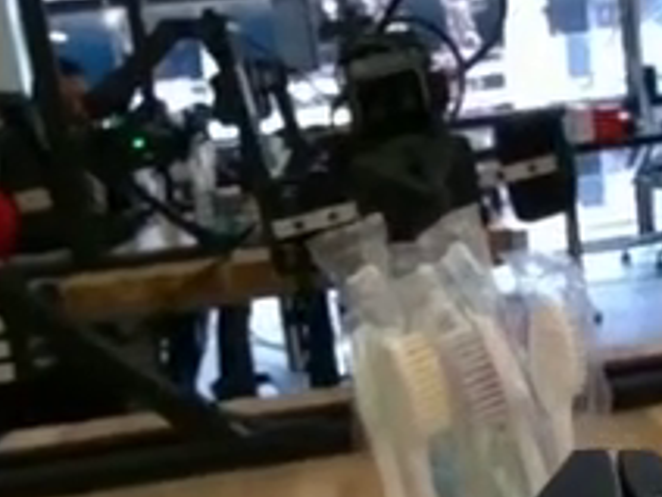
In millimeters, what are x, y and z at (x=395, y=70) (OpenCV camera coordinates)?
(39, -102, 602)

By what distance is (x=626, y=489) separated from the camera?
0.091 m

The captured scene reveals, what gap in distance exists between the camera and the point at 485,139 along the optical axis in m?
0.637

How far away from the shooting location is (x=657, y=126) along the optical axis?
4061 mm

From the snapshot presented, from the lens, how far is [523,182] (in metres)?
0.601

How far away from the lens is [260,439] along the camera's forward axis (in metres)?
0.756

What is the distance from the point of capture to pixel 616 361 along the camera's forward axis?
0.802 meters

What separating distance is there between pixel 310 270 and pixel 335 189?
0.164 feet

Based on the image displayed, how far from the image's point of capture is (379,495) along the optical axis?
0.663 m

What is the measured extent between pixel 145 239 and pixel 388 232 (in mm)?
1527

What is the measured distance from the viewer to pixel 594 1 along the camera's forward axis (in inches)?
172.64

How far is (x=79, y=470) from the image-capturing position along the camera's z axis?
77.0 cm

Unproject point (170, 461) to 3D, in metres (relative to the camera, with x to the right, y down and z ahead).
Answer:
(-0.113, 0.154, 0.763)

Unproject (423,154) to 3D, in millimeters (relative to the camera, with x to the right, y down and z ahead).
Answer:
(54, -53, 588)
